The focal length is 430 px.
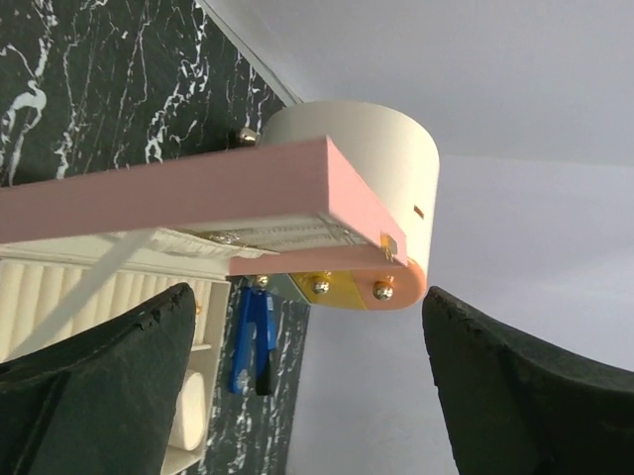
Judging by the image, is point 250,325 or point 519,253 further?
point 519,253

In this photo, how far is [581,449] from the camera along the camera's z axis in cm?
6.1

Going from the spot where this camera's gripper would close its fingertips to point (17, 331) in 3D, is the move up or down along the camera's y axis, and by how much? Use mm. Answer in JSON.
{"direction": "down", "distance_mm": 30}

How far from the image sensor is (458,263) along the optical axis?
85.8 cm

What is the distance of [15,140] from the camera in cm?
28.5

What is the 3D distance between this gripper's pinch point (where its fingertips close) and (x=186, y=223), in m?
0.059

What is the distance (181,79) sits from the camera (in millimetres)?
439

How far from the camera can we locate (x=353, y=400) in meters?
0.876

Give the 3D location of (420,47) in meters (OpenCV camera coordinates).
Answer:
(0.129, -0.236, 0.535)

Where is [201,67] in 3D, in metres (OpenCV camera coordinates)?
(-0.126, -0.186, 0.468)

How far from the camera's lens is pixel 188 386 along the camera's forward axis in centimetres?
36.0

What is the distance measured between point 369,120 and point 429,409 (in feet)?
2.020

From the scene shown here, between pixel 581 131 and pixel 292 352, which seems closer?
pixel 581 131

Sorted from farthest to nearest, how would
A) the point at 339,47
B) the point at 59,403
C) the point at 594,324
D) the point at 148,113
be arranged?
the point at 594,324 > the point at 339,47 > the point at 148,113 > the point at 59,403

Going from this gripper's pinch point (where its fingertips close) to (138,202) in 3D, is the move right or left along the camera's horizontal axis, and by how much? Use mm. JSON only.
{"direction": "left", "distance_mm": 71}

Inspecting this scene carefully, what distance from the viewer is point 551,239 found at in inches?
32.08

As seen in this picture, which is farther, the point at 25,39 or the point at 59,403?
the point at 25,39

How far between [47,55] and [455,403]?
0.342 meters

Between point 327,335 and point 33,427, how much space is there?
87.0 cm

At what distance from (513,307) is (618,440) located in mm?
842

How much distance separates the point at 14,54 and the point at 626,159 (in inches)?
35.46

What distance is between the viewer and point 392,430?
84.7 centimetres

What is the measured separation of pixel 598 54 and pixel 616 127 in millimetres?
209

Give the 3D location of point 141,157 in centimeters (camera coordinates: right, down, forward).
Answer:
(-16.4, -7.4, 39.7)

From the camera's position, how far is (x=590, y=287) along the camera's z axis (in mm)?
784

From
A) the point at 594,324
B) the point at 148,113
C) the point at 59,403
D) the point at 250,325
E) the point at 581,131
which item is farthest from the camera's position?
the point at 594,324

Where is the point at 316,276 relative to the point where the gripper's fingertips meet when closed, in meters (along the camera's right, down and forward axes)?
(0.003, 0.026, 0.345)
